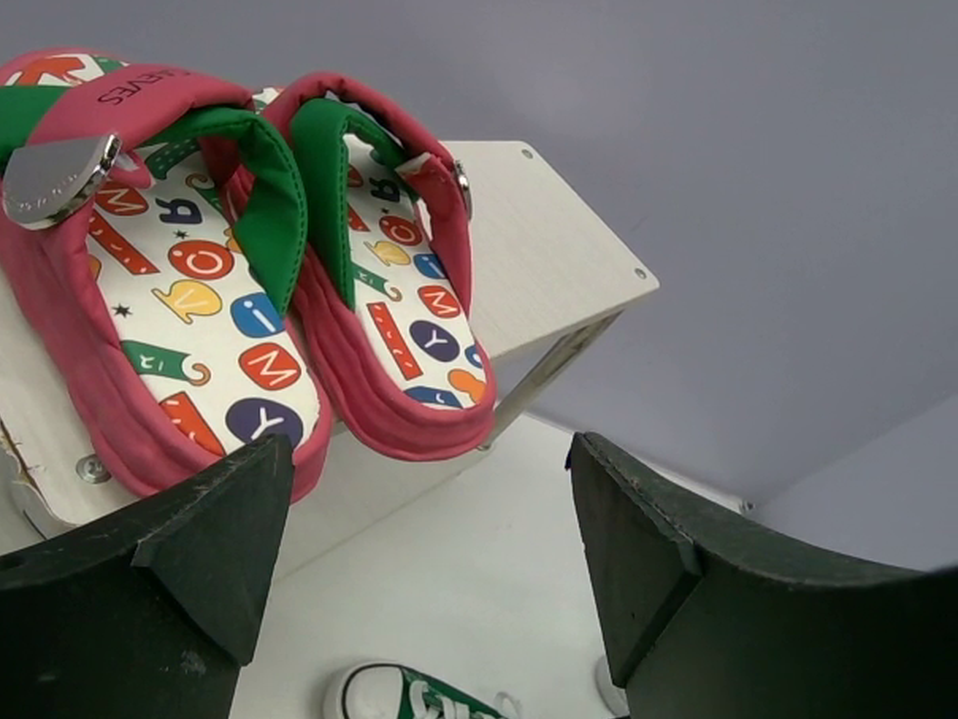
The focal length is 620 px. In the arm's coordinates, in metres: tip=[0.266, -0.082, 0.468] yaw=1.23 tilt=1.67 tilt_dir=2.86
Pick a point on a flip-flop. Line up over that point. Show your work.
Flip-flop: at (173, 351)
Where the gripper would land: (327, 567)
Offset right in the image ≈ -0.067 m
Offset up in the image ≈ 0.063 m
Image right, in the arm's axes = (cos(yaw), sin(yaw)) = (cos(1.23), sin(1.23)) = (0.334, 0.942)
Image up, in the arm's axes = (-sin(yaw), cos(yaw)) = (-0.942, 0.334)
Move = offset right × image right + offset up × image up = -0.067 × (0.334, 0.942) + 0.063 × (-0.942, 0.334) = (-0.082, -0.042) m
Goal = tip + move = (0.266, -0.082) + (-0.082, -0.042) = (0.184, -0.124) m
Length of the move = √((-0.082)² + (-0.042)²) = 0.092 m
Lined up to begin with (within 0.02 m)? 0.092 ≥ 0.02, so no
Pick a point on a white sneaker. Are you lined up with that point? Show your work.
White sneaker: at (381, 705)
Where the gripper would land: (327, 567)
Offset right in the image ≈ 0.162 m
Offset up in the image ≈ 0.076 m (measured in the arm's xy plane; from this camera angle, the point appears below the landing spot)
Image right, in the arm's axes = (cos(yaw), sin(yaw)) = (cos(1.23), sin(1.23)) = (0.334, 0.942)
Image up, in the arm's axes = (-sin(yaw), cos(yaw)) = (-0.942, 0.334)
Move = offset right × image right + offset up × image up = 0.162 × (0.334, 0.942) + 0.076 × (-0.942, 0.334) = (-0.017, 0.178) m
Goal = tip + move = (0.266, -0.082) + (-0.017, 0.178) = (0.249, 0.096) m
Length of the move = √((-0.017)² + 0.178²) = 0.179 m
Lined up (within 0.02 m)? 0.179 ≥ 0.02, so no
